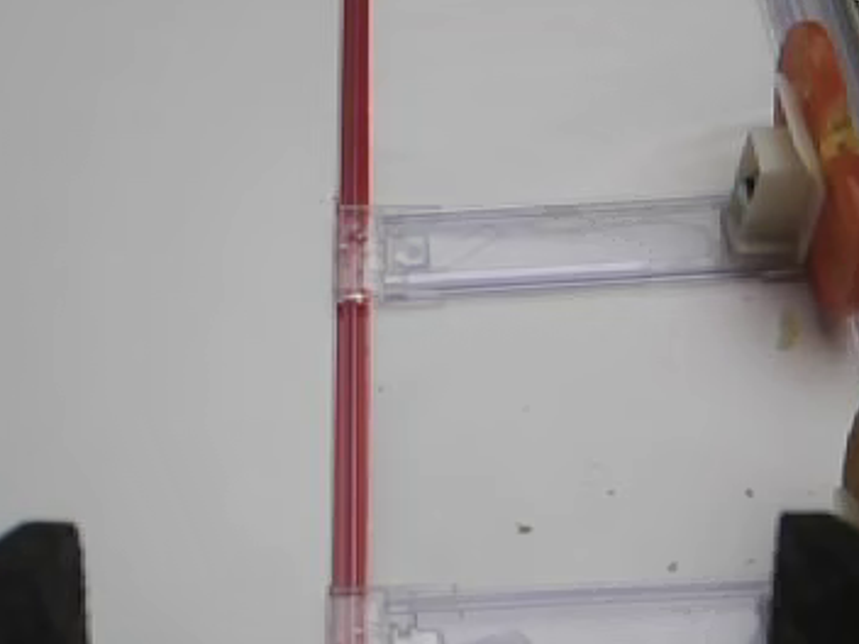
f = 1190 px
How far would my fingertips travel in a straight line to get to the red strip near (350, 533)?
20.7 cm.
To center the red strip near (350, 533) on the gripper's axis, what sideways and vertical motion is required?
1.8 cm left and 10.1 cm down.
